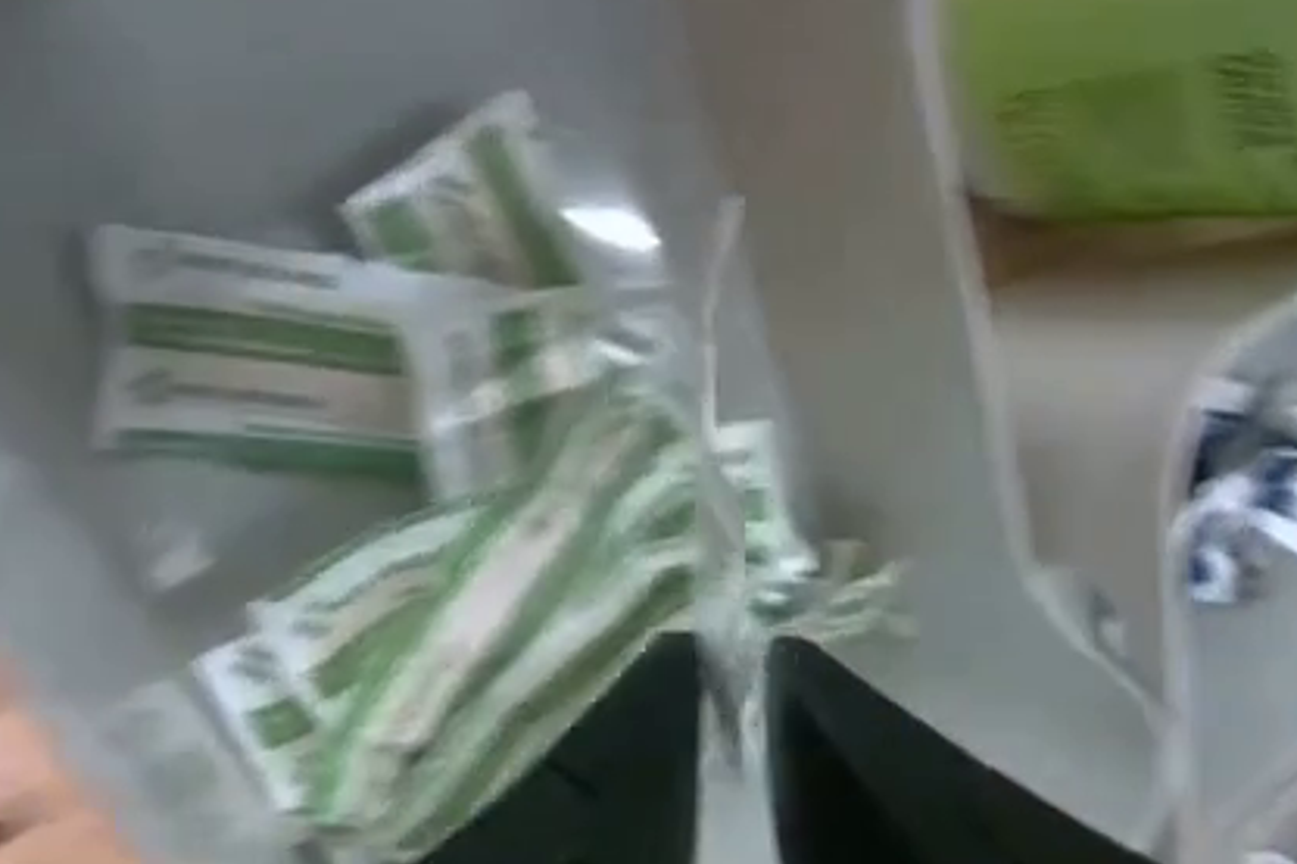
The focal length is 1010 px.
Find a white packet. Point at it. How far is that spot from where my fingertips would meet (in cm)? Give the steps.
Where the fingertips would meet: pixel (745, 699), depth ≈ 11.0 cm
White packet: pixel (462, 213), depth ≈ 15.5 cm
Ahead = object depth - fingertip depth = 15.5 - 11.0 = 4.5 cm
Right of the fingertips ≈ -3.9 cm
Down from the fingertips ≈ -6.7 cm
Straight-line distance = sqrt(ahead^2 + right^2 + down^2) = sqrt(4.5^2 + (-3.9)^2 + (-6.7)^2) = 9.0 cm
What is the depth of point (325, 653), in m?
0.146
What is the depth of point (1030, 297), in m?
0.211
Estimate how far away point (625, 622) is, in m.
0.166
